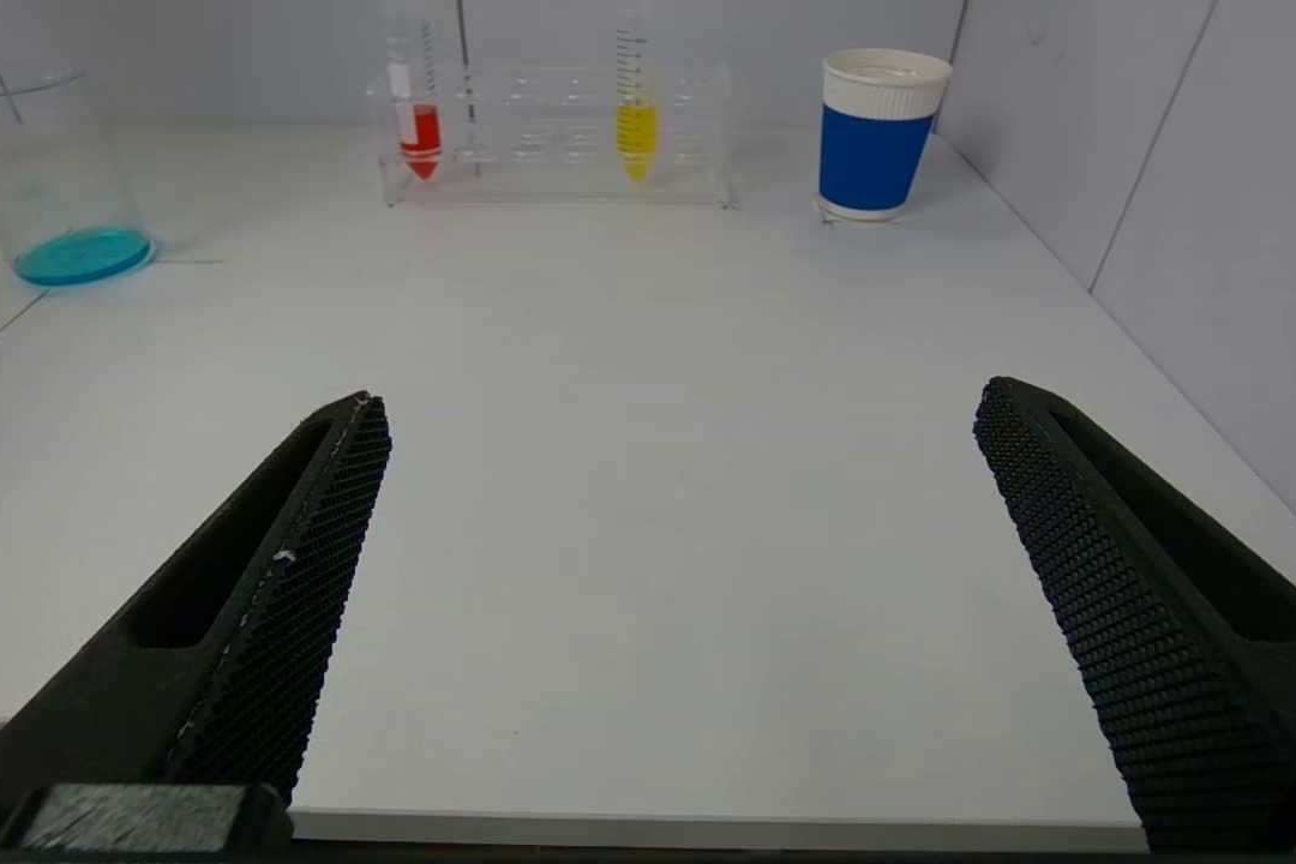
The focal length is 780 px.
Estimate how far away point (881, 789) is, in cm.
21.7
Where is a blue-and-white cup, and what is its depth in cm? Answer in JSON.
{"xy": [886, 85], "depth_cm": 45.5}
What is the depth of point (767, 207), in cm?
53.8
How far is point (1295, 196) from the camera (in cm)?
30.9
